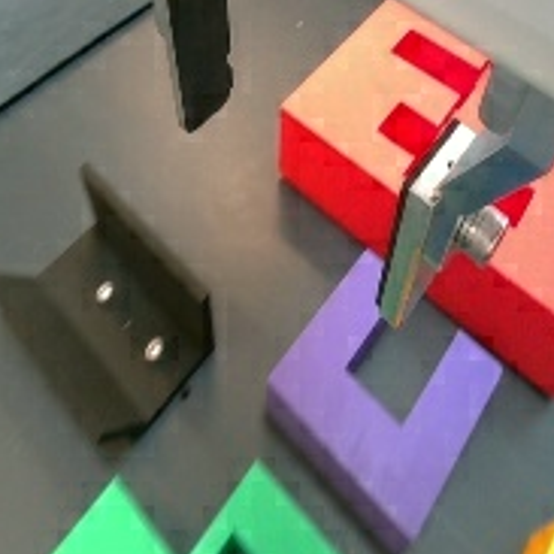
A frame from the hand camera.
**Question:** What's the camera's distance to the spot at pixel (146,286)?
**Answer:** 0.321 m

**Question:** What's the camera's distance to the spot at pixel (28,104)?
**Answer:** 0.415 m

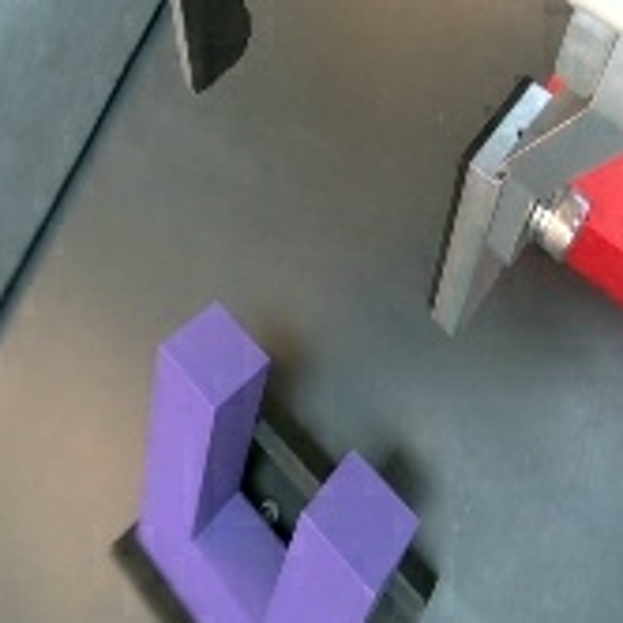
**Question:** What's the camera's distance to the spot at pixel (76,305)?
**Answer:** 0.338 m

**Question:** What's the camera's distance to the spot at pixel (28,463)?
**Answer:** 0.335 m

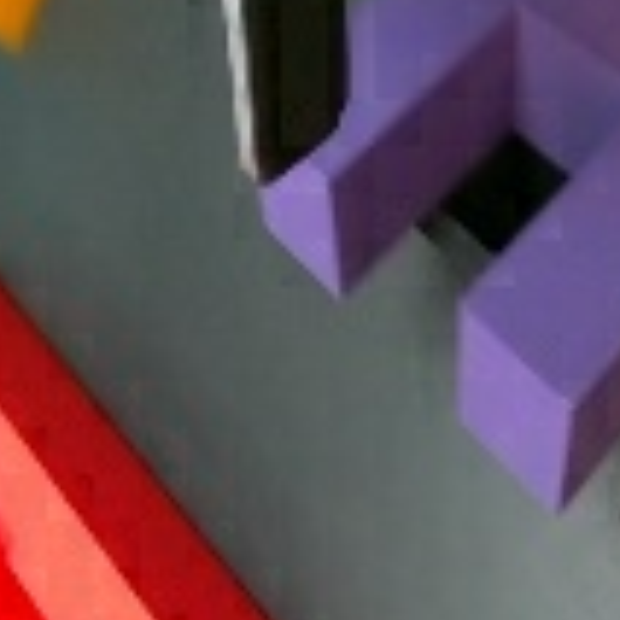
**Question:** What's the camera's distance to the spot at pixel (119,365)?
**Answer:** 0.377 m

**Question:** What's the camera's distance to the spot at pixel (166,505)?
**Answer:** 0.343 m

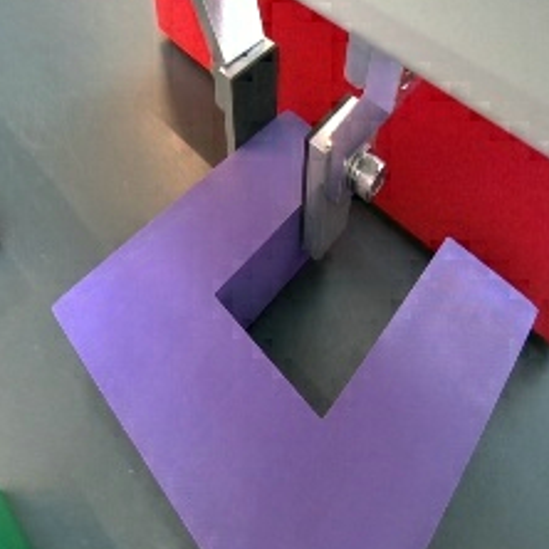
**Question:** What's the camera's distance to the spot at pixel (112,218)?
**Answer:** 0.160 m

**Question:** What's the camera's distance to the spot at pixel (8,255)?
**Answer:** 0.148 m

